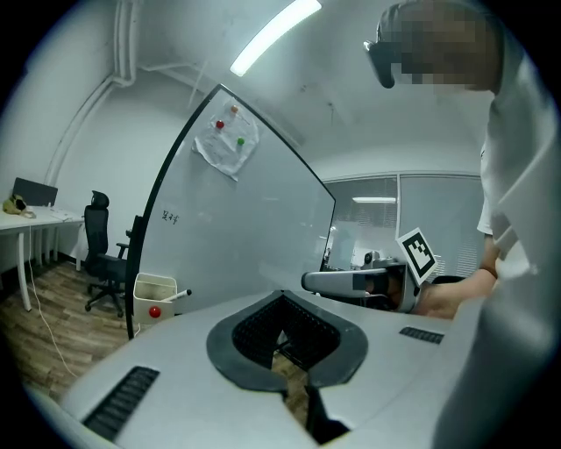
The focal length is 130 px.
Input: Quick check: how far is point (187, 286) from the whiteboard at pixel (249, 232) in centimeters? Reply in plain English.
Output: roughly 31.4cm
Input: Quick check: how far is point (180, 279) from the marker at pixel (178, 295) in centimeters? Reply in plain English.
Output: roughly 9.5cm
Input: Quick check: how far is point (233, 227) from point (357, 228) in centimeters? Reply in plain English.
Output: roughly 163.5cm
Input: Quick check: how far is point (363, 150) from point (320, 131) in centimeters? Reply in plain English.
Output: roughly 114.7cm
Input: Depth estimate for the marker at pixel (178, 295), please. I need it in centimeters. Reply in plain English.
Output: Depth: 28.4cm.
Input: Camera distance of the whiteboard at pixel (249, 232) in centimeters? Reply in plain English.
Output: That's 55.4cm.
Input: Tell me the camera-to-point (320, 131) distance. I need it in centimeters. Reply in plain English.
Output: The camera is 242.6cm from point (320, 131).
